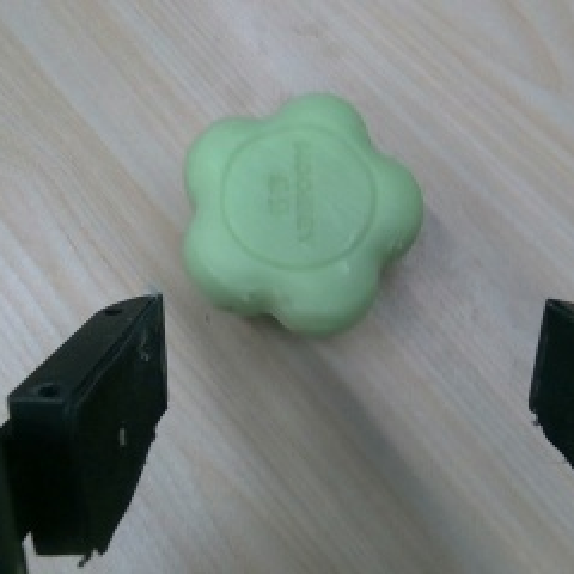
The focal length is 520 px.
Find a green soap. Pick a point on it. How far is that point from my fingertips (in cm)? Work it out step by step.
Where the fingertips would meet: at (339, 317), depth ≈ 11.2 cm
Green soap: at (307, 204), depth ≈ 13.1 cm
Ahead = object depth − fingertip depth = 13.1 − 11.2 = 1.9 cm
Right of the fingertips ≈ -0.6 cm
Down from the fingertips ≈ -2.7 cm
Total distance = √(ahead² + right² + down²) = √(1.9² + (-0.6)² + (-2.7)²) = 3.4 cm
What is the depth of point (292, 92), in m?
0.172
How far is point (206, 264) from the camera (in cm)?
12.9
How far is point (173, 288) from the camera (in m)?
0.159
